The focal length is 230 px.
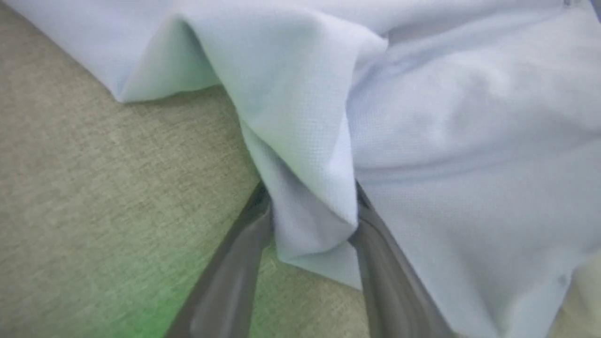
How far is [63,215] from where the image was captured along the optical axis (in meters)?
0.07

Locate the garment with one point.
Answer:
(301,117)
